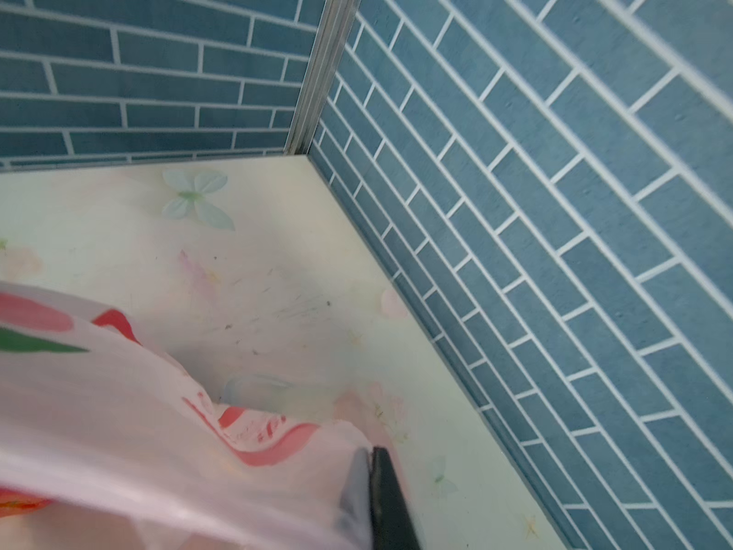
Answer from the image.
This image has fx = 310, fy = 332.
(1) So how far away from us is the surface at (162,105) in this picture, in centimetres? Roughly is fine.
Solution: The surface at (162,105) sits about 44 cm away.
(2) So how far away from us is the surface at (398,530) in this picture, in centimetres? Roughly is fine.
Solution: The surface at (398,530) sits about 6 cm away.
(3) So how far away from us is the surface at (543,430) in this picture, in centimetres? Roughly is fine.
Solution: The surface at (543,430) sits about 43 cm away.
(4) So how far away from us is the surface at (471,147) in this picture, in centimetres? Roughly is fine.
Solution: The surface at (471,147) sits about 40 cm away.
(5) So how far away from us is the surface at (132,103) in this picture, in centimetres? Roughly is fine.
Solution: The surface at (132,103) sits about 41 cm away.
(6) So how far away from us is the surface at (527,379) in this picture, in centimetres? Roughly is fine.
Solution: The surface at (527,379) sits about 42 cm away.
